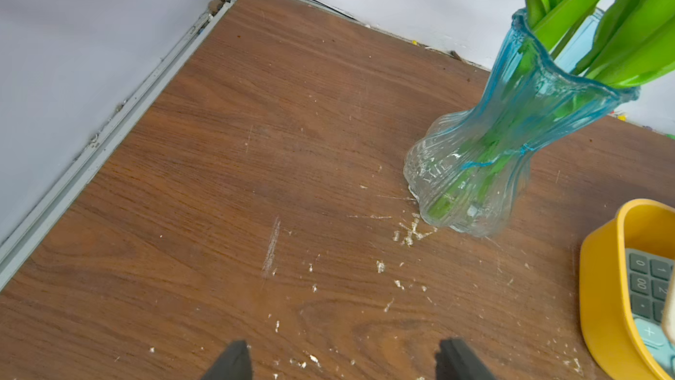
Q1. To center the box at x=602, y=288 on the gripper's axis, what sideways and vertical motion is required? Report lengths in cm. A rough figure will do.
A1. Right by 23 cm, down by 13 cm.

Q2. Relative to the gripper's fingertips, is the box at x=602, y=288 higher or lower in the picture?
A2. Higher.

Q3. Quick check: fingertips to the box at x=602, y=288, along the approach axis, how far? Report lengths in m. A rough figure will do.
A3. About 0.15 m.

